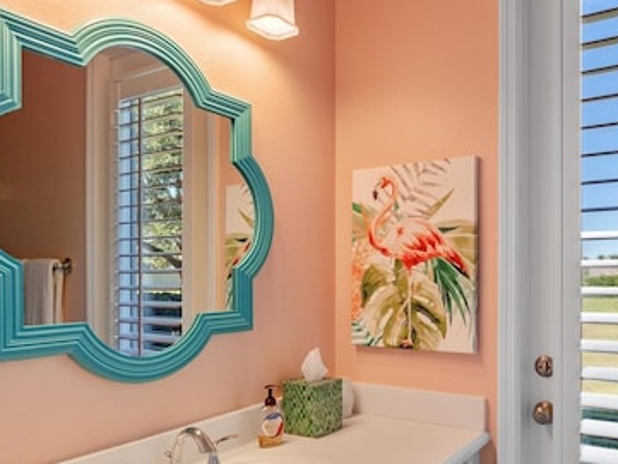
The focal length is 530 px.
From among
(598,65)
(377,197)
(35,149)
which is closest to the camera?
(35,149)

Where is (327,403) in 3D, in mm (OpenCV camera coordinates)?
(55, 468, 1412)

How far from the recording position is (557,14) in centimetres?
138

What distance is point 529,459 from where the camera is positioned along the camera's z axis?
4.40 ft

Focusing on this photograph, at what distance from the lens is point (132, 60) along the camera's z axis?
4.07 feet

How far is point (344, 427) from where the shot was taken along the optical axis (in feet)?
4.84

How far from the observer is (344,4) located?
178 cm

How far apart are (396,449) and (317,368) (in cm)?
32

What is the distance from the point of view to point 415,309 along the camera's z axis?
1.51 m

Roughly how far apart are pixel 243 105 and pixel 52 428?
0.86 m

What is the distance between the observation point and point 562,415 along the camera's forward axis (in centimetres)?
128

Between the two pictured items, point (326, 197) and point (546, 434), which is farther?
point (326, 197)

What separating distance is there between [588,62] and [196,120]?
1005mm

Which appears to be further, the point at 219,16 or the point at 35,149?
the point at 219,16

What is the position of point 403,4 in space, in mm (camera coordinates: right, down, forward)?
(296, -687, 1643)

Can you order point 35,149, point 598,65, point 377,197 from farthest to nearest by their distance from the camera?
point 377,197, point 598,65, point 35,149

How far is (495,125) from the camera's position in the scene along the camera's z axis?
1.42m

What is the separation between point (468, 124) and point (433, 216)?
0.91 ft

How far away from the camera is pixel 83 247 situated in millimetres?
1135

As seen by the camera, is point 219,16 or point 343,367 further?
point 343,367

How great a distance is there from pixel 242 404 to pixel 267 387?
0.08 metres

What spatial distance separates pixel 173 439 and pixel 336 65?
4.00 ft

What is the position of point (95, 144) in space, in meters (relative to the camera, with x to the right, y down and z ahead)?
(-0.42, -0.17, 1.19)
